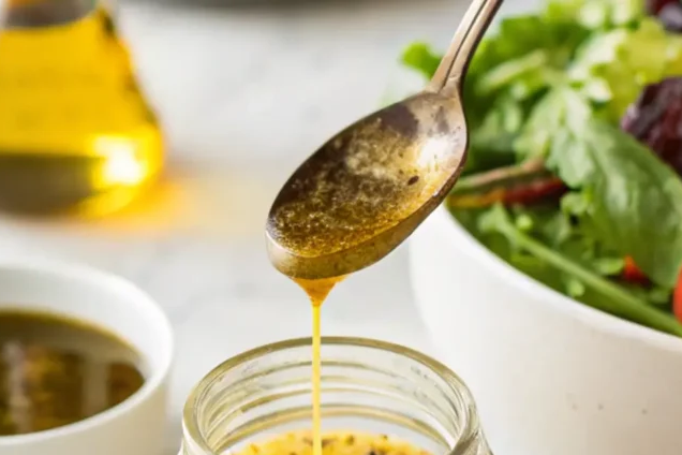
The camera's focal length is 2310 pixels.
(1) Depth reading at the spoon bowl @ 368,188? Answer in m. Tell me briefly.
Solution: The camera sees the spoon bowl @ 368,188 at a depth of 0.528 metres.
